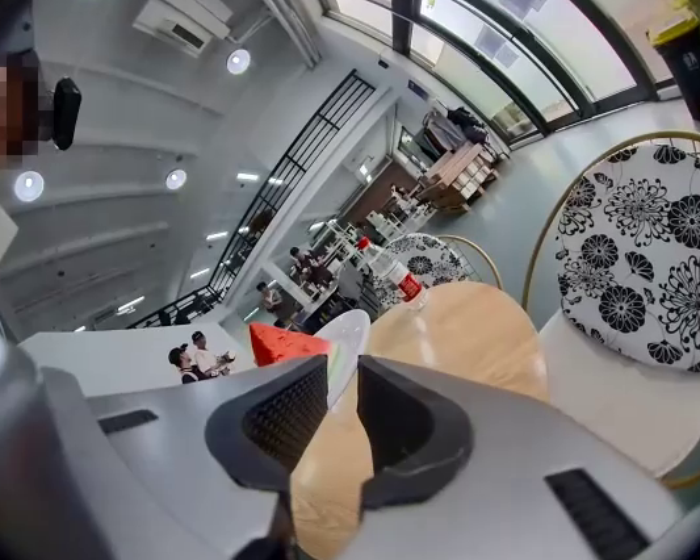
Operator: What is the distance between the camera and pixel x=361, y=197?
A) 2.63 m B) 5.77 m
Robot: B
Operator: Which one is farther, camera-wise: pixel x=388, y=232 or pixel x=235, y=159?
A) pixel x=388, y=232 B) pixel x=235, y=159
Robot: A
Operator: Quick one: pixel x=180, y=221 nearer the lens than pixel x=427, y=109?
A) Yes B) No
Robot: B
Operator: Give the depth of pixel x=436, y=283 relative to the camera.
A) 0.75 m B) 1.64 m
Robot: A
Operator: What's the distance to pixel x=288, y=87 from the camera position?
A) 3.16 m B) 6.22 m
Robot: A
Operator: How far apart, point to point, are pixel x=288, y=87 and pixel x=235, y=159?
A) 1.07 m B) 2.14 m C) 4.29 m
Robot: B
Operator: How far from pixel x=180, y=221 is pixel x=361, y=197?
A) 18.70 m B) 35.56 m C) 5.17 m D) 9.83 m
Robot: C
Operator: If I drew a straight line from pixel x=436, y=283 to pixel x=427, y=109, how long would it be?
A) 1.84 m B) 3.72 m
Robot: B
